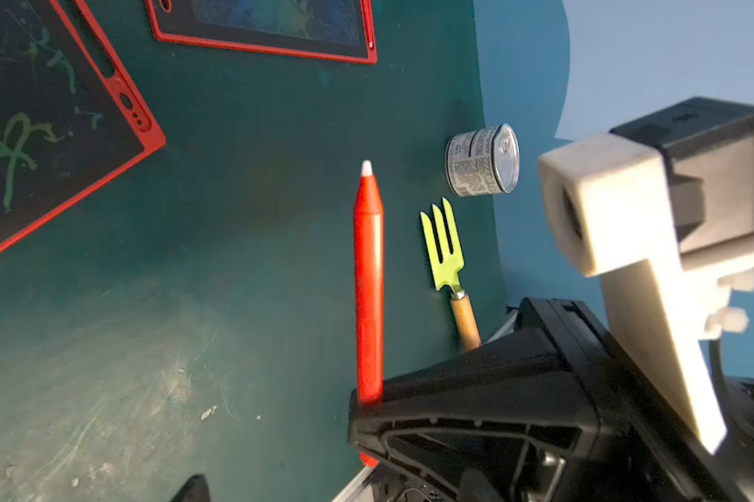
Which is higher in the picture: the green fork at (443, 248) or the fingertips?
The green fork at (443, 248)
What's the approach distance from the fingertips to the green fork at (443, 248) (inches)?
14.3in
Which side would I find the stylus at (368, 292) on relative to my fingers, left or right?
Right
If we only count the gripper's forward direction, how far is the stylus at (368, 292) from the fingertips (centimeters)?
5.1cm
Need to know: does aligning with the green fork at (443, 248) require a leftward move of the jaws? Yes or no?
No
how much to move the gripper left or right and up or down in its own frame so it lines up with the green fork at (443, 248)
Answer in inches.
4.9in right, then 5.3in down
